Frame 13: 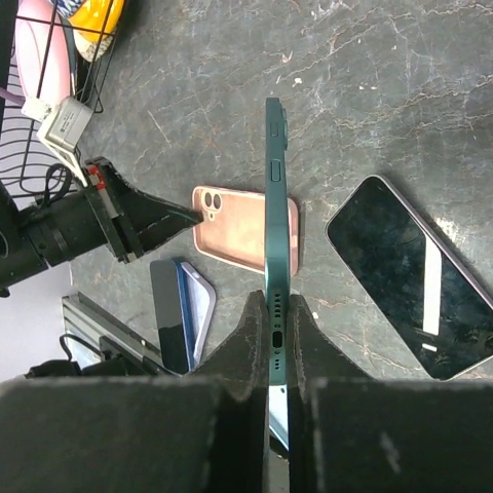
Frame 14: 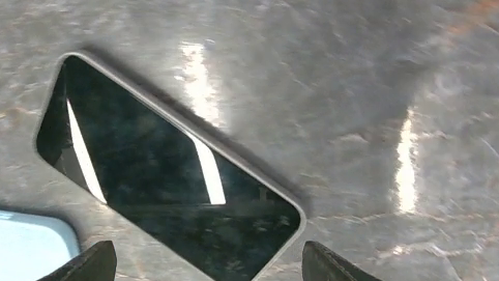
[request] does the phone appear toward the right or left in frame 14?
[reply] left
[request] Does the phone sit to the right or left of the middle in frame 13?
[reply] right
